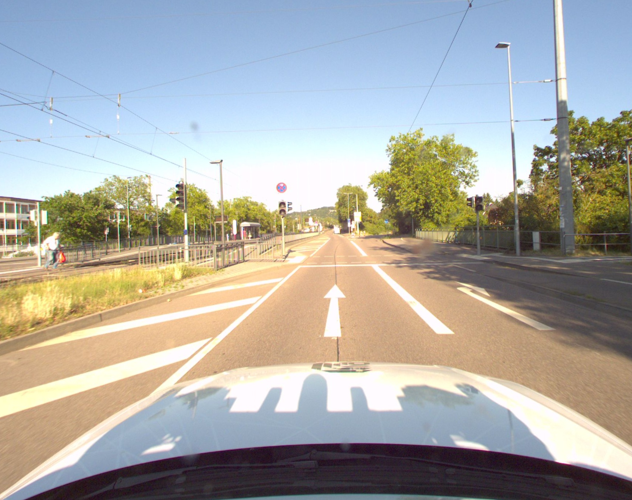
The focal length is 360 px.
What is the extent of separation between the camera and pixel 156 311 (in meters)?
7.24

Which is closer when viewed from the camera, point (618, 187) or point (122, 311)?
point (122, 311)

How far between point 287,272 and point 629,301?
32.4ft

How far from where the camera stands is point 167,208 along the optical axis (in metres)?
76.6

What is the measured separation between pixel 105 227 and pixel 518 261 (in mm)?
50256

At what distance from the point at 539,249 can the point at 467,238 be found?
900cm

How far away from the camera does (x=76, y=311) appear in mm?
6497

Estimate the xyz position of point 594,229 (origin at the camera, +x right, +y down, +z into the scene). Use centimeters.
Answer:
(1257, -91, 1533)

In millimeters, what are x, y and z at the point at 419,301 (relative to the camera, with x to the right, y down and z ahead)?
(2185, 1056, 7431)

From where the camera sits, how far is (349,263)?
53.6 feet

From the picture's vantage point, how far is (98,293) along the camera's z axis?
772 centimetres

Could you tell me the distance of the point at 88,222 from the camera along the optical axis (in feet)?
159

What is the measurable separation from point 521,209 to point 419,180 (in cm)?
2919

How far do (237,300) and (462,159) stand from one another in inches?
1593

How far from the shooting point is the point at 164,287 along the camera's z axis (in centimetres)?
931

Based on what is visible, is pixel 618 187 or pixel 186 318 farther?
pixel 618 187

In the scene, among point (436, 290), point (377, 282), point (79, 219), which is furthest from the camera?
point (79, 219)

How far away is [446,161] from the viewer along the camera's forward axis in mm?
45329

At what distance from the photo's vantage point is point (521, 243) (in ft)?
55.7

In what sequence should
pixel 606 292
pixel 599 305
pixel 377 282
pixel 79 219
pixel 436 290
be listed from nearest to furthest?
pixel 599 305
pixel 606 292
pixel 436 290
pixel 377 282
pixel 79 219

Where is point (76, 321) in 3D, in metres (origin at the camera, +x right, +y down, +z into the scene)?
(-3.81, 1.10, 6.01)

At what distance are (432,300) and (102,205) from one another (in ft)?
175

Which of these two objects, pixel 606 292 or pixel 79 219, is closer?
pixel 606 292
